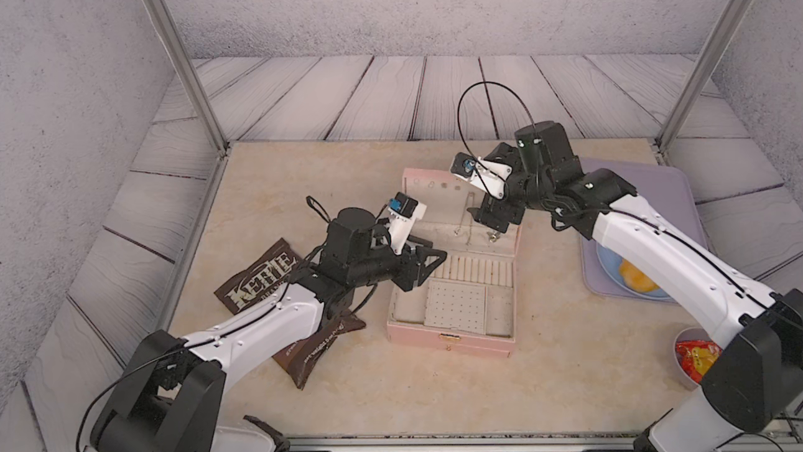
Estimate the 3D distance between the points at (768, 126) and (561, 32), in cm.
44.2
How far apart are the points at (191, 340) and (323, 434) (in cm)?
44.1
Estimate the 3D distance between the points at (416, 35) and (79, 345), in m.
0.838
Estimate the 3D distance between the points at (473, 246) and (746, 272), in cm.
57.7
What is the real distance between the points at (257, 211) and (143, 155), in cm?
27.3
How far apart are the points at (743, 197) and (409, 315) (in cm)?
74.2
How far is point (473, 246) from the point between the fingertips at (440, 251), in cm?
13.5
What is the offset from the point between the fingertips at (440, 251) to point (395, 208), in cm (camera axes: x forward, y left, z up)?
-8.9, 7.5, 8.0
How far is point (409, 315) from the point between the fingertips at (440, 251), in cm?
15.1
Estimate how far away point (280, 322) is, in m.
0.548
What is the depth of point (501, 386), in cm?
84.2
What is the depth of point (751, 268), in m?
0.962
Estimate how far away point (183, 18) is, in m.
1.002
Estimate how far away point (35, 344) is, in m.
0.667
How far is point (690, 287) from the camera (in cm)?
48.3
